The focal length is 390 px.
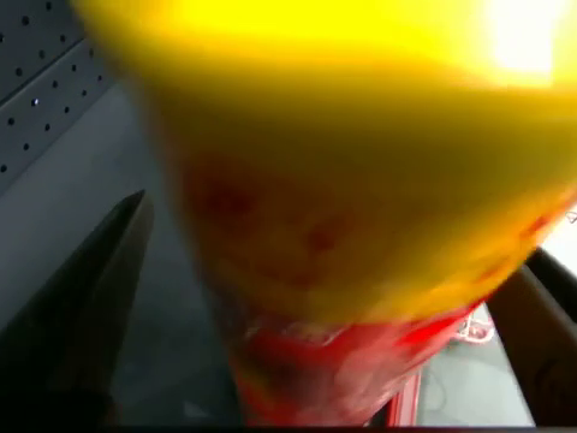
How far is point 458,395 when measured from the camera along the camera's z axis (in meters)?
0.228

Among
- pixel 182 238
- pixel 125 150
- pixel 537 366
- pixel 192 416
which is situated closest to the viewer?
pixel 537 366

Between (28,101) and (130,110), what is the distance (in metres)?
0.084

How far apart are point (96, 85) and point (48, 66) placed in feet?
0.173

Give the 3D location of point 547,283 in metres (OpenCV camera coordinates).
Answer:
(0.059, 0.015, 0.092)

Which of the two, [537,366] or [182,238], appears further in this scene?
[182,238]

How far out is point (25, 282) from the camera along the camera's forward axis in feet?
0.823

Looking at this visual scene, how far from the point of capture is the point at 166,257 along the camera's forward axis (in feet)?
0.864

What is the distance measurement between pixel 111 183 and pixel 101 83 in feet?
0.443

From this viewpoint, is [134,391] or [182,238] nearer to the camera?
[134,391]

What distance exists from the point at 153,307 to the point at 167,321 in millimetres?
14

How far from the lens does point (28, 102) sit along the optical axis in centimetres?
31.1

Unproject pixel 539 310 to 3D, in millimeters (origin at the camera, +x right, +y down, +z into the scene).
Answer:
(55, 21, 89)

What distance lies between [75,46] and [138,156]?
12.3 cm

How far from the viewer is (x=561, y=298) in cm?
8.9

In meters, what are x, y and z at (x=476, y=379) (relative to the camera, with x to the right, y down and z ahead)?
(0.110, 0.095, 0.233)

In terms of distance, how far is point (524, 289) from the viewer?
0.308 feet

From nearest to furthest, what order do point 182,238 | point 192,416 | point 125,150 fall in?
point 192,416
point 182,238
point 125,150

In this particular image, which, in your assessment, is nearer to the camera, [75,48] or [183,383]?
[183,383]

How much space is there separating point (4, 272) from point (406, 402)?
262 millimetres

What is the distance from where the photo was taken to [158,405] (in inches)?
8.15

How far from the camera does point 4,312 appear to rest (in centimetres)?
23.8

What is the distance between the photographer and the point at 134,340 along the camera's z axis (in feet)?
0.744
